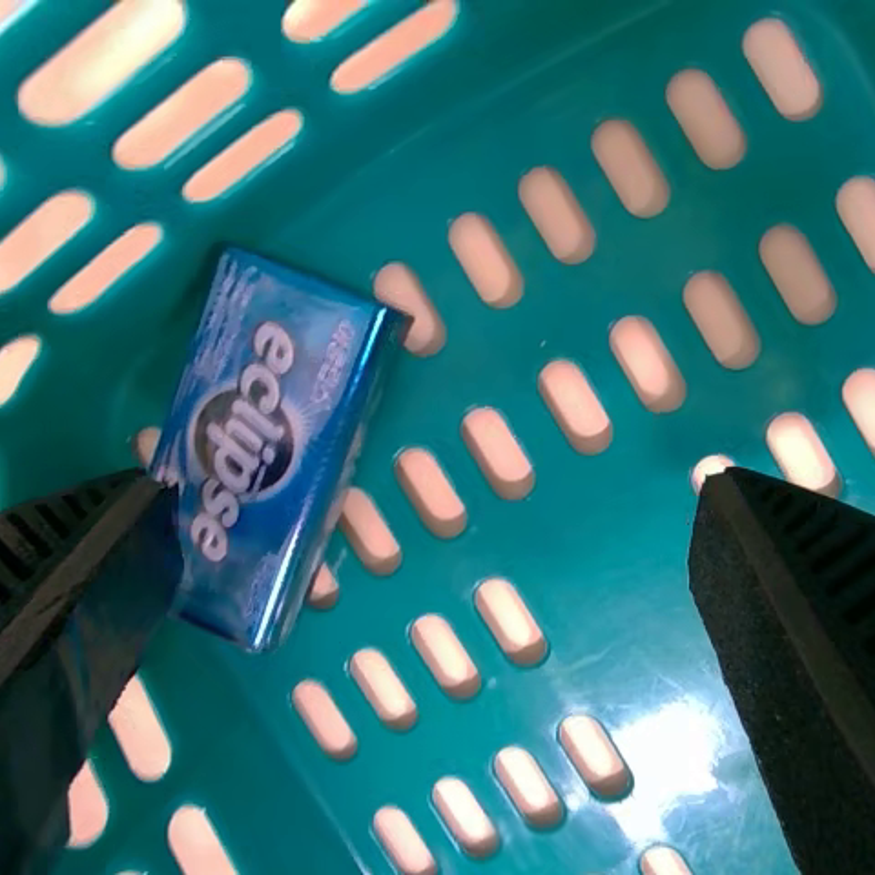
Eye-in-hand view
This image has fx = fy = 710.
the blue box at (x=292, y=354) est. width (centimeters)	3.9
